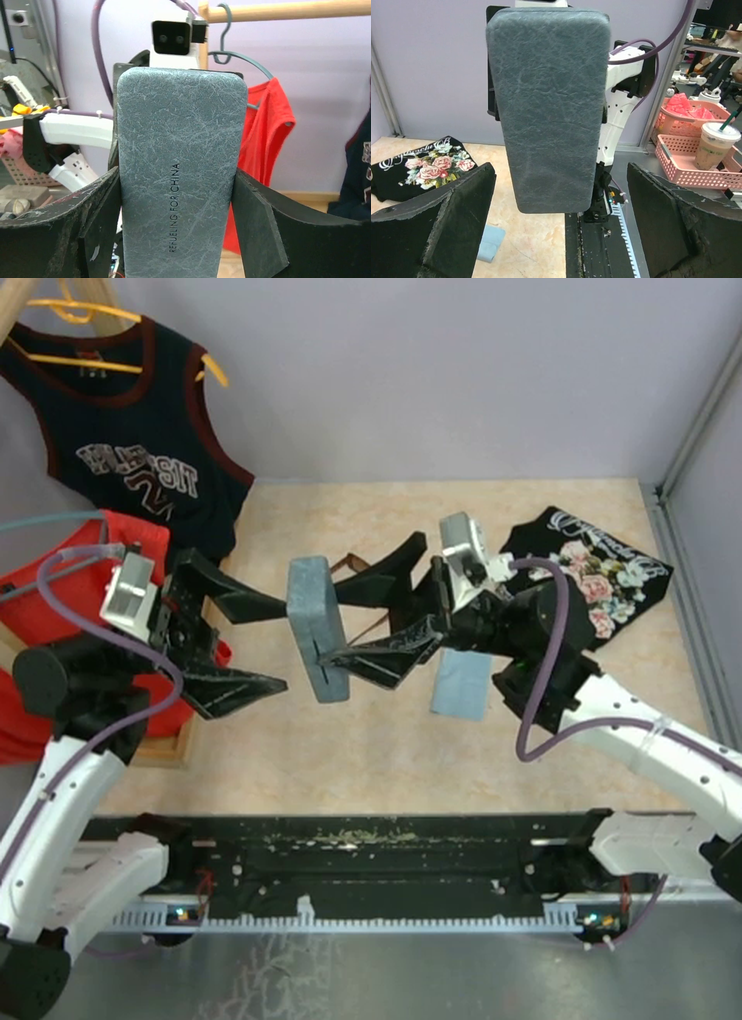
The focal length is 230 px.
Depth-wise, along the approach, the case at (x=551, y=104) lies in front of the fingers by 2.5 cm.
The lateral move that lines the hand up with the case at (x=551, y=104) is 0.6 cm left.
